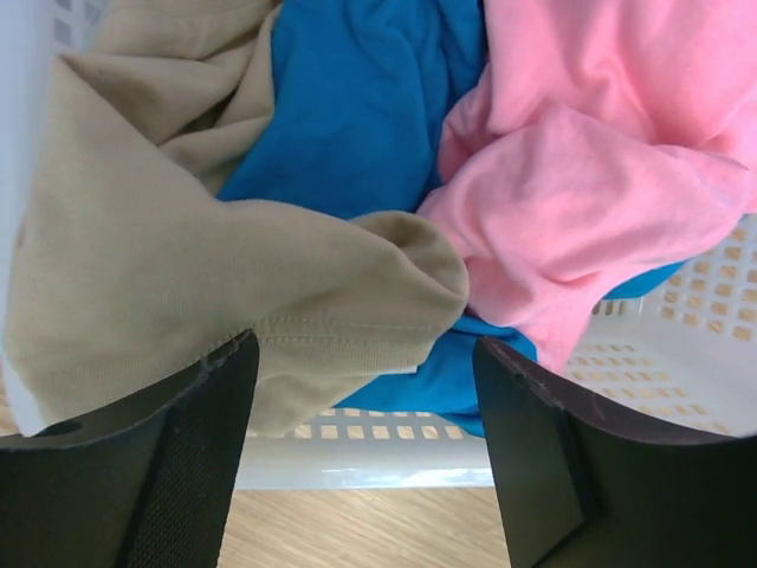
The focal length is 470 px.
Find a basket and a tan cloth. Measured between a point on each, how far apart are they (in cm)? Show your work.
Basket: at (671, 354), depth ≈ 27.3 cm
Tan cloth: at (140, 272), depth ≈ 12.3 cm
Gap in the image plane ≈ 24.1 cm
Depth gap = 27.3 − 12.3 = 15.0 cm
Total distance = √(gap in the image plane² + depth gap²) = √(24.1² + 15.0²) = 28.4 cm
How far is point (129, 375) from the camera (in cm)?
13.2
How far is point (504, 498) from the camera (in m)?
0.12
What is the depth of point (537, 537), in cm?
9.6
